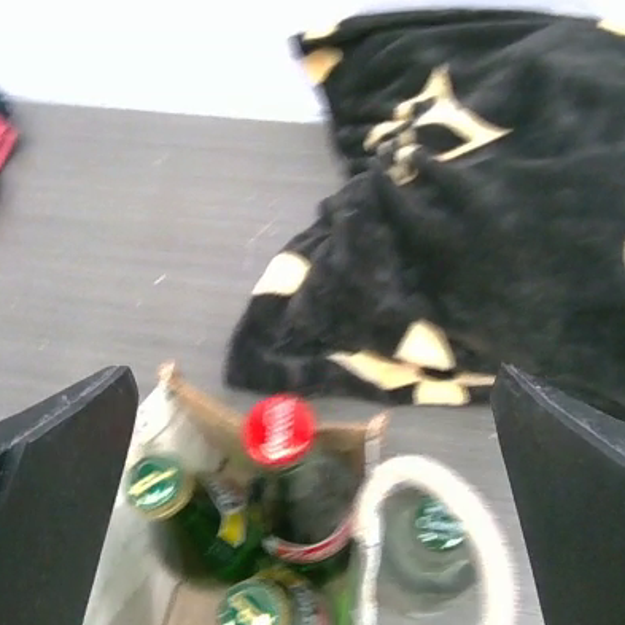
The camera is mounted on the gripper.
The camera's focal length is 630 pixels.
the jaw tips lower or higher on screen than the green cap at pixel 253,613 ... higher
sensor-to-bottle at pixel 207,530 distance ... 0.32 meters
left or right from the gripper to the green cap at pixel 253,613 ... left
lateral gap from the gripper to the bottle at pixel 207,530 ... left 0.06 meters
